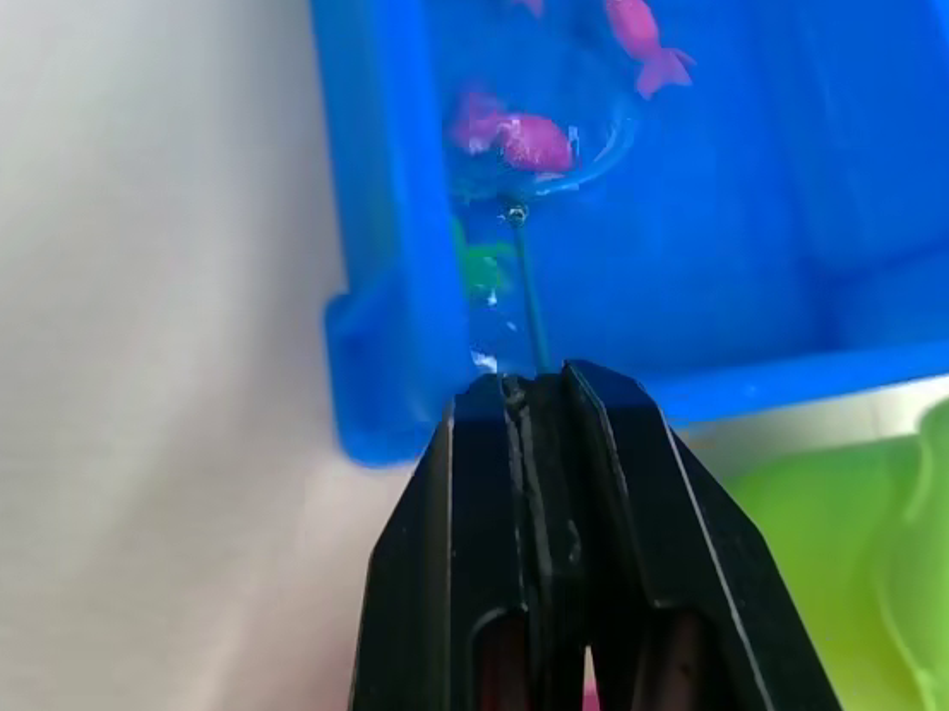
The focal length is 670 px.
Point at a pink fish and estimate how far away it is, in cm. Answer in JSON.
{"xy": [533, 143], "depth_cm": 20.3}
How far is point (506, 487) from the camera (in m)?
0.064
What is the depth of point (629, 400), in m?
0.076
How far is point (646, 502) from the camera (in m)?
0.063
